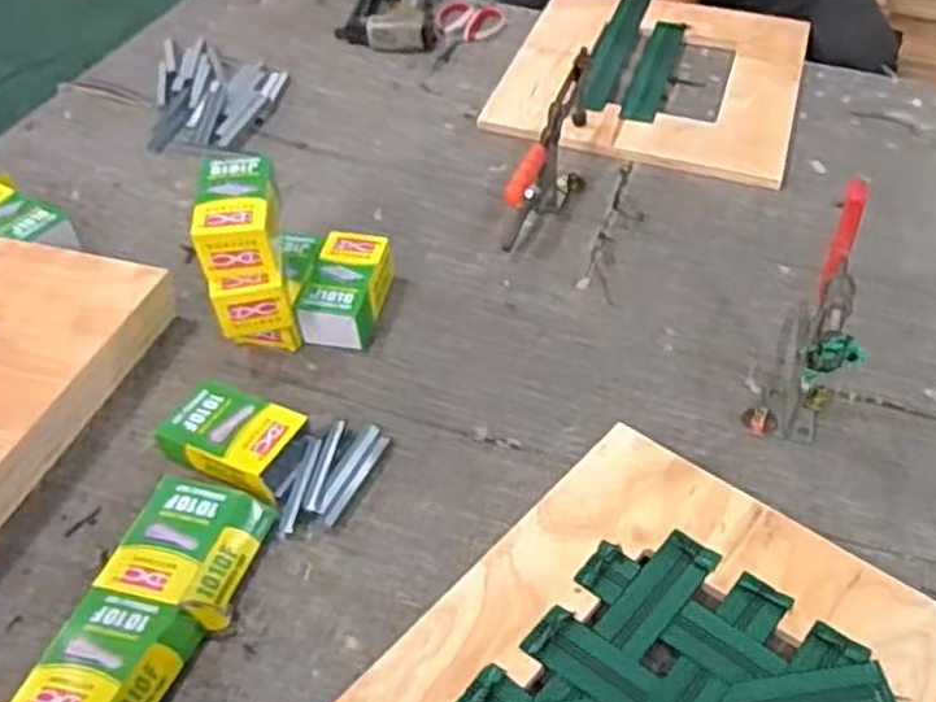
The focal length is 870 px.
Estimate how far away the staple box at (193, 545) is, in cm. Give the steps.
Edge pixels: (214, 483), (161, 605)
Actual span ≈ 10.9 cm
Span in the image = sqrt((214 - 161)^2 + (605 - 483)^2) = 133 px
Depth = focal length * actual span / span in the image = 870 * 10.9 / 133 = 71.3 cm
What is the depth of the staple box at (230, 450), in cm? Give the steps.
Edge pixels: (168, 417), (293, 466)
Actual span ≈ 12.1 cm
Span in the image = sqrt((293 - 168)^2 + (466 - 417)^2) = 134 px
Depth = focal length * actual span / span in the image = 870 * 12.1 / 134 = 78.6 cm
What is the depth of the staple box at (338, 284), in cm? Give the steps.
Edge pixels: (346, 231), (346, 351)
Actual span ≈ 12.4 cm
Span in the image = 351 - 231 = 120 px
Depth = focal length * actual span / span in the image = 870 * 12.4 / 120 = 89.9 cm
